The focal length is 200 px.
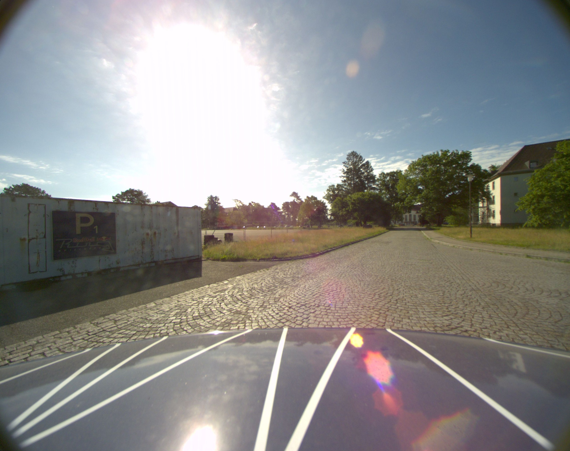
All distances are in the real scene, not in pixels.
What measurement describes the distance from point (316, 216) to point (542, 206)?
1909 inches

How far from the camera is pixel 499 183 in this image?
148ft

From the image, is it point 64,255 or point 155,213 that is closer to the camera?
point 64,255

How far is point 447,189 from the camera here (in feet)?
139

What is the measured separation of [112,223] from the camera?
23.5 ft

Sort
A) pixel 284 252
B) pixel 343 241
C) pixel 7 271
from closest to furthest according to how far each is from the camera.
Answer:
pixel 7 271 < pixel 284 252 < pixel 343 241

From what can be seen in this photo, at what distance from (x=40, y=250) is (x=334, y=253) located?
11.7 metres

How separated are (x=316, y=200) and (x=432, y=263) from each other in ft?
194

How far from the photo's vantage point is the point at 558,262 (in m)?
8.18

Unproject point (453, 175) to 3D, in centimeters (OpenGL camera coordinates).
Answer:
(3363, 1055, -4022)

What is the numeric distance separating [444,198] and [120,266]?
58.7m

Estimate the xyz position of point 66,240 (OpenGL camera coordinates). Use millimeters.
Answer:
(-6835, -389, -6242)

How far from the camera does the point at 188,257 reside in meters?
9.52

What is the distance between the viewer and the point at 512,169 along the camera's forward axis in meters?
43.9

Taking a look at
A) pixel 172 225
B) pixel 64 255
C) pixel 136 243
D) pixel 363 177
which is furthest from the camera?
pixel 363 177

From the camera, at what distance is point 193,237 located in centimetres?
974

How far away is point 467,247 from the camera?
1268cm

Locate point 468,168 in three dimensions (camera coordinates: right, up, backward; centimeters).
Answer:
(3701, 1204, -4055)

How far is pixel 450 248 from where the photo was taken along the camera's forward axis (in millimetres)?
12671

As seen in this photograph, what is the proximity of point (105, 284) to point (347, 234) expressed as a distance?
20.2 metres

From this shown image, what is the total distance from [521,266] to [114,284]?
14166 millimetres

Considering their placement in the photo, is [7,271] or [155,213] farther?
[155,213]

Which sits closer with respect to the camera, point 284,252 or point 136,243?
point 136,243
